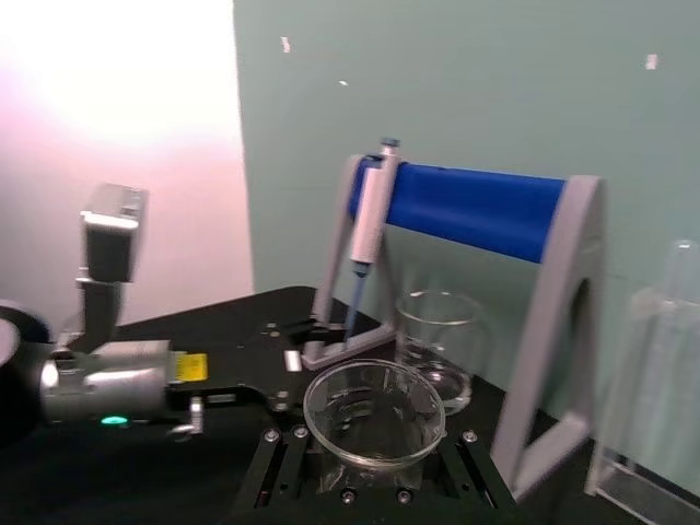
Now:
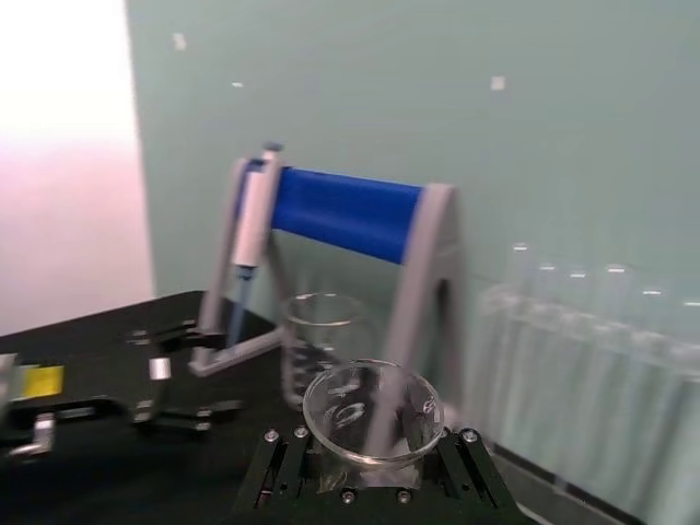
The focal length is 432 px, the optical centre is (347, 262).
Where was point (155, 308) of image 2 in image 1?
[267, 302]
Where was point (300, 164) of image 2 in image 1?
[414, 160]
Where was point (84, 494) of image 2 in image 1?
[218, 474]
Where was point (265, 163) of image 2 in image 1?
[383, 159]
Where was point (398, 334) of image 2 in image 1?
[535, 336]
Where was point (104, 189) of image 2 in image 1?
[212, 189]
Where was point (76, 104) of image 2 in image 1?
[190, 111]
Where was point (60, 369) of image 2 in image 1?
[205, 356]
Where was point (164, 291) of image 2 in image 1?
[264, 286]
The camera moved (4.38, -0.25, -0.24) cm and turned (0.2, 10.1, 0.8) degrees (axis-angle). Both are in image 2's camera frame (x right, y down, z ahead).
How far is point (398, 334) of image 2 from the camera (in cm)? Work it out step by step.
Same point in image 1: (535, 336)
Lens distortion: small
Without the rotation = (535, 336) rotated by (-0.2, -10.1, -0.8) degrees = (451, 331)
Shift in x = 451 - 398 = 53 px
Pixels from centre = 451 - 347 = 104 px
Depth = (focal length * move right - pixels from centre * move ahead) / shift = (432 * 4.38 - 104 * (-0.24)) / 53 = (1892.16 - (-24.96)) / 53 = 1917.12 / 53 = 36.2 cm
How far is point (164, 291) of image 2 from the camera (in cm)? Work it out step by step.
Same point in image 1: (264, 286)
Lens distortion: small
Without the rotation = (264, 286) rotated by (-0.2, -10.1, -0.8) degrees = (182, 291)
Shift in x = 182 - 164 = 18 px
Pixels from centre = 182 - 347 = -165 px
Depth = (focal length * move right - pixels from centre * move ahead) / shift = (432 * 4.38 - (-165) * (-0.24)) / 18 = (1892.16 - 39.6) / 18 = 1852.56 / 18 = 102.9 cm
